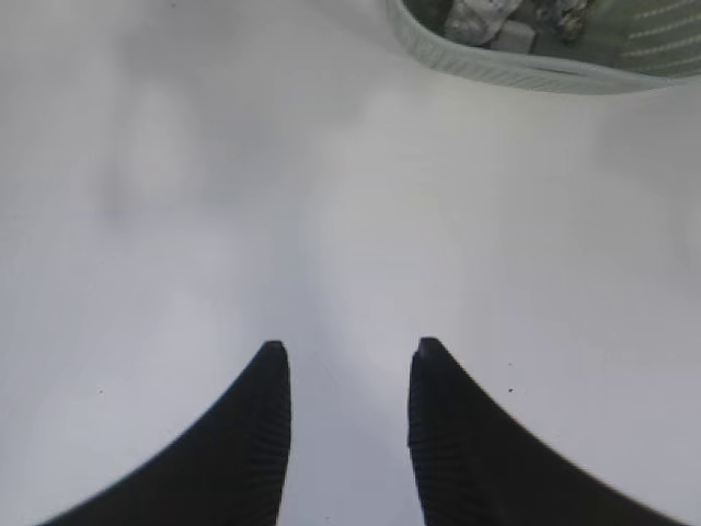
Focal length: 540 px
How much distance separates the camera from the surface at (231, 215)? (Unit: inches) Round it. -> Close to 12 inches.
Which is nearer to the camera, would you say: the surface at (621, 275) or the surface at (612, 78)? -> Should be the surface at (612, 78).
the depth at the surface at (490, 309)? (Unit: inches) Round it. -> I'd estimate 12 inches.
